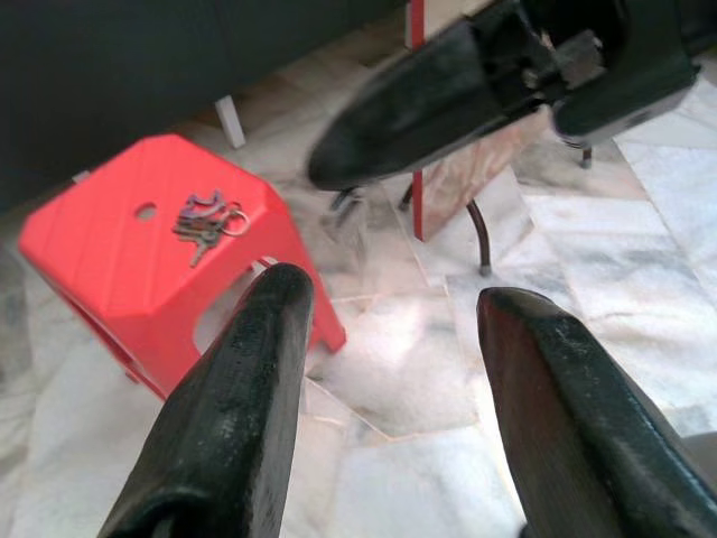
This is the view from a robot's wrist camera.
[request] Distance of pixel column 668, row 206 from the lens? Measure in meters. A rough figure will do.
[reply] I'd say 1.13 m.
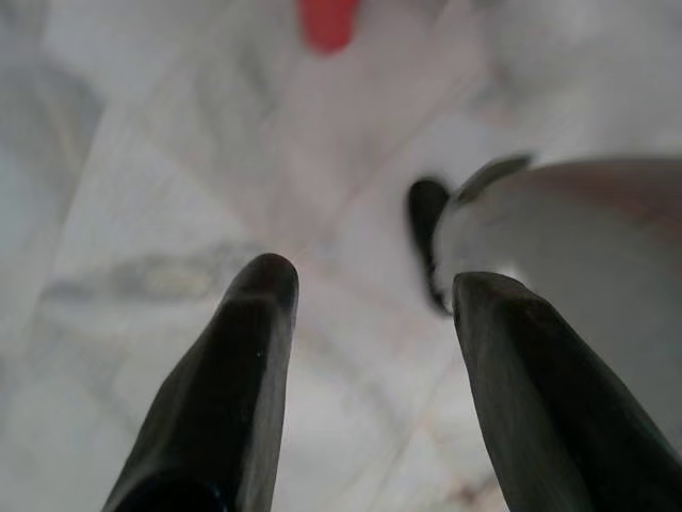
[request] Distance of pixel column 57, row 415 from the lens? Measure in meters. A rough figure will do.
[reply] I'd say 0.78 m.
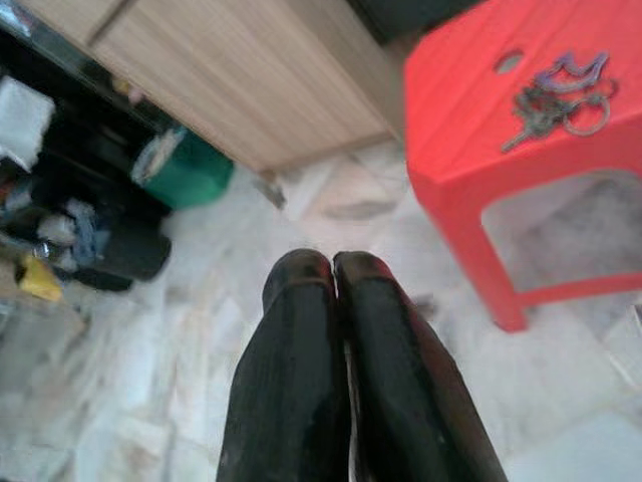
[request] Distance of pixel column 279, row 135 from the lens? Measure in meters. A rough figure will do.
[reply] I'd say 1.20 m.
